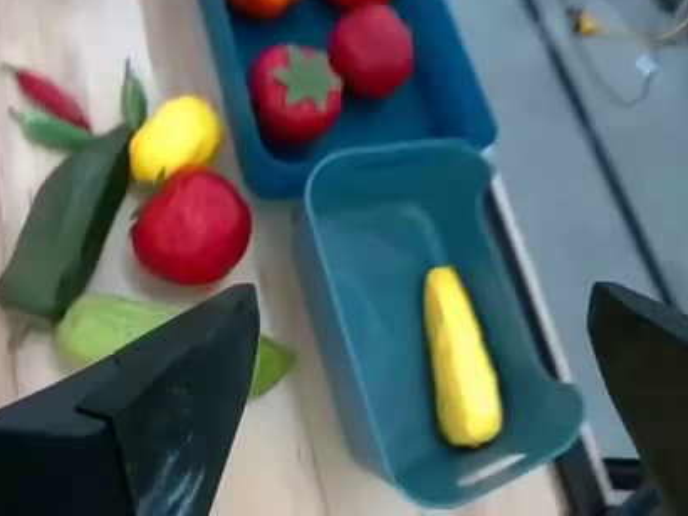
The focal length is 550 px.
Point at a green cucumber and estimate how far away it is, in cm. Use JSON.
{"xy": [49, 271], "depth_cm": 28.4}
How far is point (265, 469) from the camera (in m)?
0.320
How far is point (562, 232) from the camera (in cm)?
167.3
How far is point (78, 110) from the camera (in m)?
0.344
